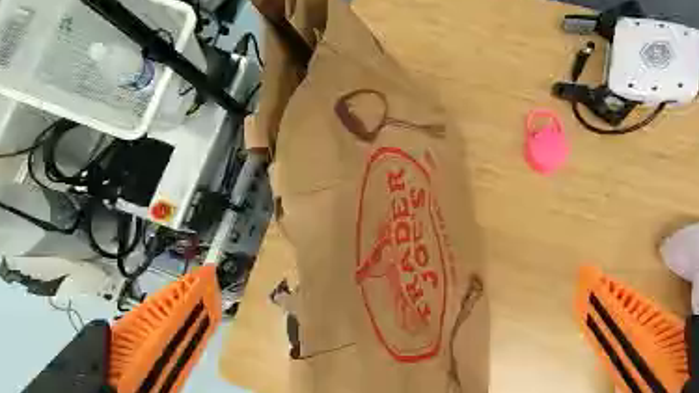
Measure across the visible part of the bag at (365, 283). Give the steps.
Actual span ≈ 30.1 cm
Opposite edges: (246, 283), (485, 283)
Apparent span = 485 - 246 = 239 px
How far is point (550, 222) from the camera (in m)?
0.56
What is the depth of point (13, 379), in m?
1.27
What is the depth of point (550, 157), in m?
0.55
